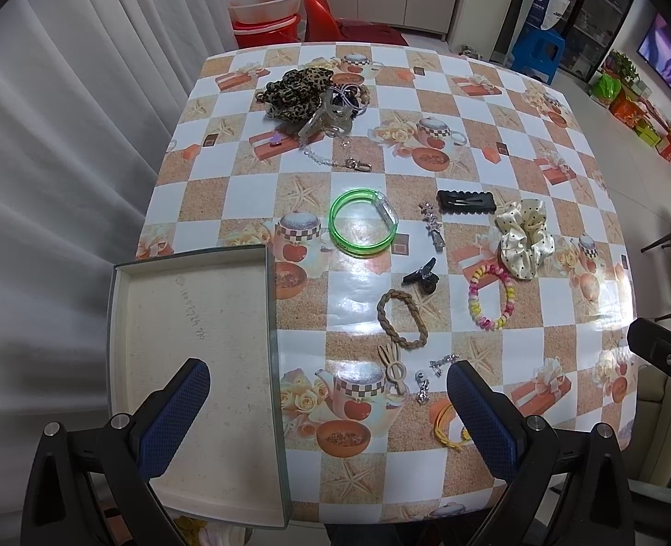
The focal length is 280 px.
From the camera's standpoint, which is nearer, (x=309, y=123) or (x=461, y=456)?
(x=461, y=456)

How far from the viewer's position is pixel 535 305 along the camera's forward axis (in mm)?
284

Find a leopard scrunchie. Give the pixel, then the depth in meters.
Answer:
[299,89], 0.321 meters

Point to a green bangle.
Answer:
(363,222)

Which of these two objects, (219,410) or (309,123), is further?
(309,123)

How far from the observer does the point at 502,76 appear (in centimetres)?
40.1

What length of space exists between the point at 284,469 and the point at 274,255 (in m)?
0.23

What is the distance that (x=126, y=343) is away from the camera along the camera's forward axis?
10.94 inches

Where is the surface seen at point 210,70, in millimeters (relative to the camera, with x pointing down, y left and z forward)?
(-398, 238, 409)

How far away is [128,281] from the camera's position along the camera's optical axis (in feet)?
0.98

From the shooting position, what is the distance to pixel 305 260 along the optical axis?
30.5 cm

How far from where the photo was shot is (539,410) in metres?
0.24

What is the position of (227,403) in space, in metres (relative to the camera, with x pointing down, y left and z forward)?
(0.135, 0.111, 0.256)

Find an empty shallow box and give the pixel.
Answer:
(231, 379)

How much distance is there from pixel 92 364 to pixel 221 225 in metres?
0.44

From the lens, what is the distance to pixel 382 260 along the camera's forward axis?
30.3 cm

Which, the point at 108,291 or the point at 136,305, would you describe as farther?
the point at 108,291

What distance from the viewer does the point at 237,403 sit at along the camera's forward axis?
0.842 ft

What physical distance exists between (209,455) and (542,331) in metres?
0.41

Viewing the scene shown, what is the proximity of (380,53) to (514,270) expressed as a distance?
442 mm
